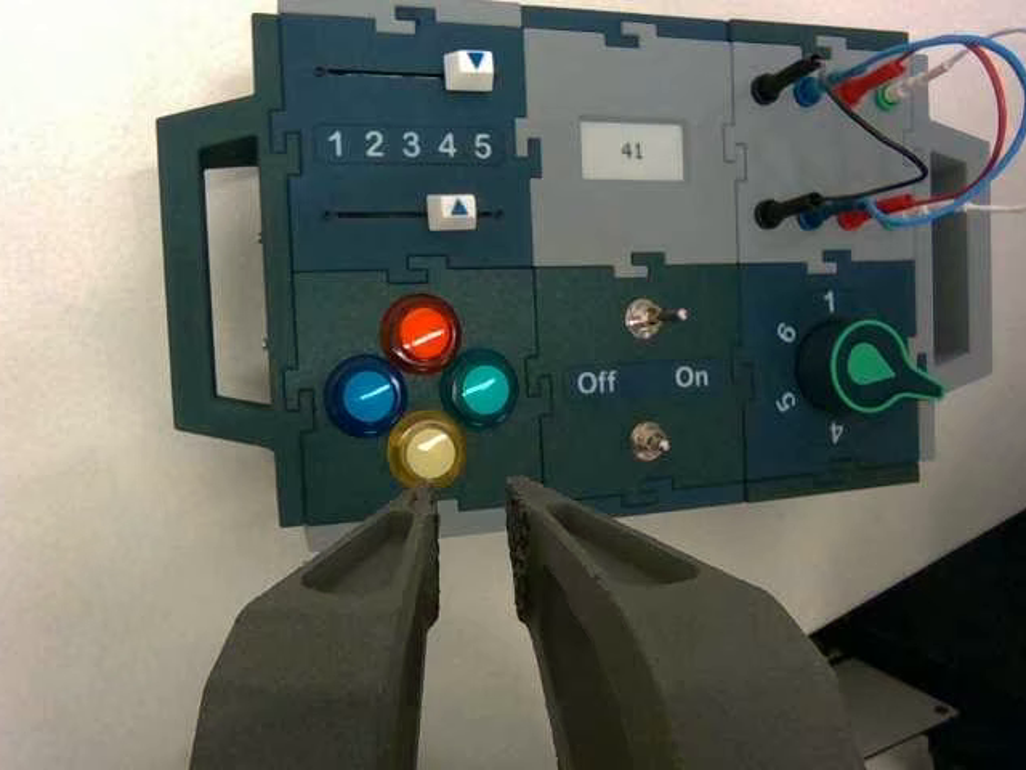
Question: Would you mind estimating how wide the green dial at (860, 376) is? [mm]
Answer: 53mm

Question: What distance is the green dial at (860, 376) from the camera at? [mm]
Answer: 312mm

